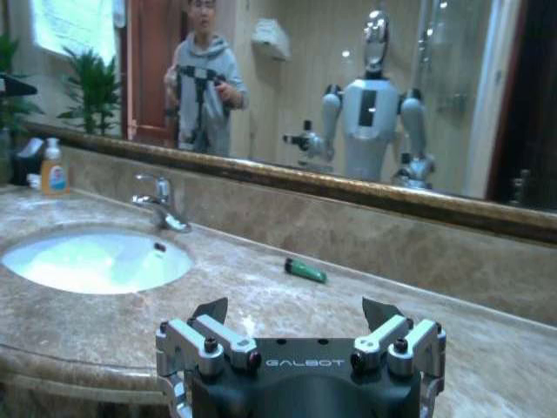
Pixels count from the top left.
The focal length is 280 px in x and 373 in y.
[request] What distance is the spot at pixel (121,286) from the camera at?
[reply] 23.9 in
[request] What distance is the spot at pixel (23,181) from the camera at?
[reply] 44.2 in
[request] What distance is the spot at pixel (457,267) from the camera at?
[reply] 25.2 in
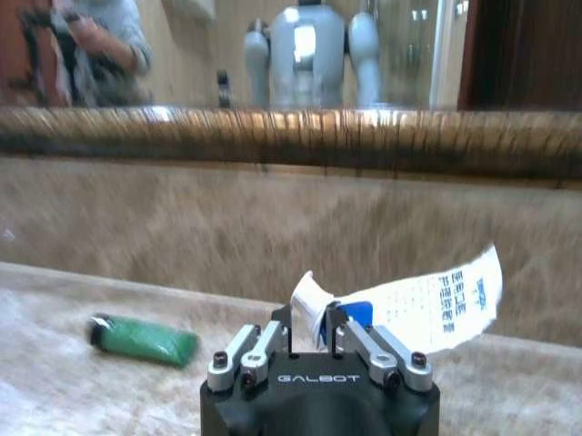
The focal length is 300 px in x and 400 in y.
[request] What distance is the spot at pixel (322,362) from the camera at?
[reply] 5.3 in
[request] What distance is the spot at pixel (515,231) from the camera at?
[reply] 11.8 in
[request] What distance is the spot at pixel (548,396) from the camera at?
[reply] 9.9 in
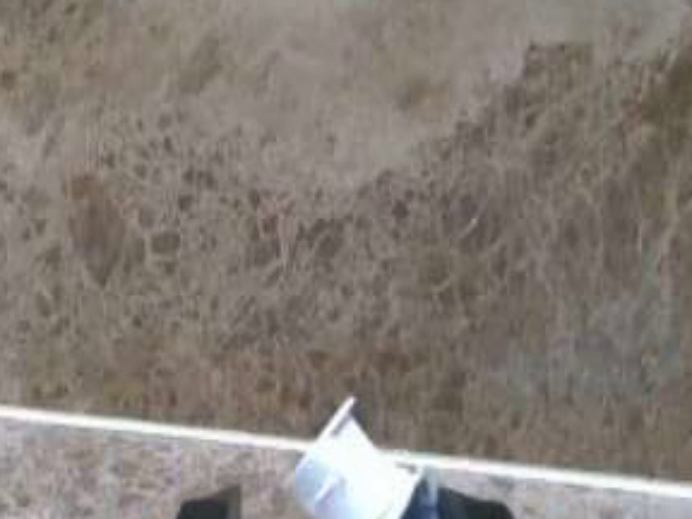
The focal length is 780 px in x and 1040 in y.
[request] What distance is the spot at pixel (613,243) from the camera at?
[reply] 9.9 in
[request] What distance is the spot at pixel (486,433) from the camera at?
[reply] 10.6 in
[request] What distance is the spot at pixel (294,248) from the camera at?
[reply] 10.4 in
